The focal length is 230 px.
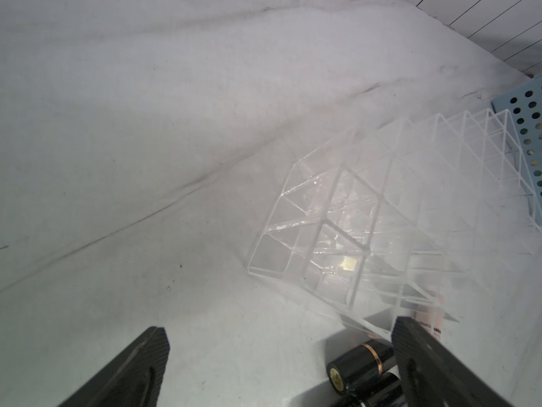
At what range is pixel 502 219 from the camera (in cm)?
30.6

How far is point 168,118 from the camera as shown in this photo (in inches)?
5.39

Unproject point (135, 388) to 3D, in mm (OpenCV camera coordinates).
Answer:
(-47, 60, 78)

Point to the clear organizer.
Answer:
(370, 218)

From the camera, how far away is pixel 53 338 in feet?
0.330

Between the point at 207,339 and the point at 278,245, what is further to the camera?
the point at 278,245

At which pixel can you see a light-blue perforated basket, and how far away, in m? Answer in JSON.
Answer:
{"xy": [536, 116], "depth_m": 0.315}

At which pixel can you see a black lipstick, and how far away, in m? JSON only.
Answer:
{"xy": [359, 363], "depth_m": 0.154}

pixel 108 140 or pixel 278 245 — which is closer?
pixel 108 140

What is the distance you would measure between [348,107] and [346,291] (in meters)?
0.147

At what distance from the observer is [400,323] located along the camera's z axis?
0.079 m

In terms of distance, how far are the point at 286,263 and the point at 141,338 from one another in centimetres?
9.5

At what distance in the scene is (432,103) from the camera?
0.891ft

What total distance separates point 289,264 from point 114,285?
102mm

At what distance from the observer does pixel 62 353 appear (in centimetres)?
10.1

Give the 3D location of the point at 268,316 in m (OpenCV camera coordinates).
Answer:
(-0.002, 0.068, 0.146)

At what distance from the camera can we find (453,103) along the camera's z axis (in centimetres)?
29.5

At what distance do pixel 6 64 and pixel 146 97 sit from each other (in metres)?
0.059

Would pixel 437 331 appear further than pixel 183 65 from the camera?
Yes

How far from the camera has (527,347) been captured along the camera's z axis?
28.9 centimetres
